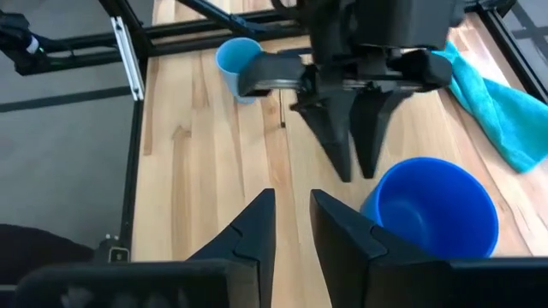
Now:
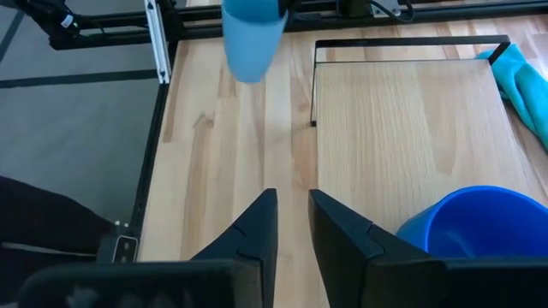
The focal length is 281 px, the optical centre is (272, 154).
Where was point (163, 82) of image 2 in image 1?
[138, 99]
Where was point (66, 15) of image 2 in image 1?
[31, 41]
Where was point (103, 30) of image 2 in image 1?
[72, 52]
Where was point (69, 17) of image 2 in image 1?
[35, 43]
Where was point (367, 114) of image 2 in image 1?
hidden
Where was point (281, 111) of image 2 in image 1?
[253, 116]
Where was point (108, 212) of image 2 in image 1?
[88, 235]
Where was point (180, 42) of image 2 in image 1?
[150, 59]
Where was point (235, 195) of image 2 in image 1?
[218, 197]
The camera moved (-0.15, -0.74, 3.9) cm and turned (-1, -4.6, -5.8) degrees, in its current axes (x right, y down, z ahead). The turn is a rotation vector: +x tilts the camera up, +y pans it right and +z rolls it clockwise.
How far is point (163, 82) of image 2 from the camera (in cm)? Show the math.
Match in image 1: (138, 99)
Lens distortion: small
Corrected for the turn = (138, 99) rotated by (1, 4.6, 5.8) degrees = (170, 84)
Disparity in x = 170 - 163 = 7 px, too small to triangulate
Depth by eye ≈ 54.0 cm
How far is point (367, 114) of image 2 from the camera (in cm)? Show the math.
Match in image 1: hidden, so can't triangulate
Depth by eye ≈ 30.6 cm
